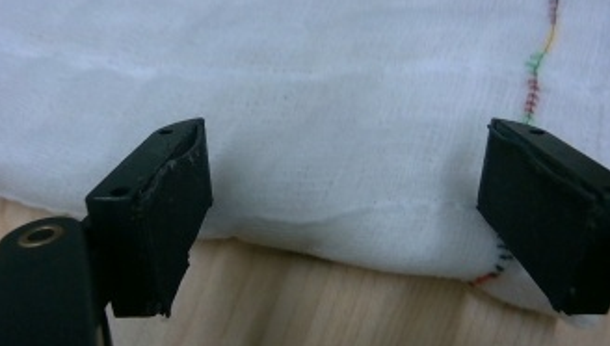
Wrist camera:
Query: From this vantage point, how far off is pixel 311,105? Round it. Don't use digits.
Result: Eleven centimetres.
Query: How far off is the cloth near 298,73 from whoever took this picture? Round it. Don't use digits.
Result: Eleven centimetres.
Query: What distance separates pixel 374,168 from the camera? Round it. Don't use digits.
Result: Ten centimetres.
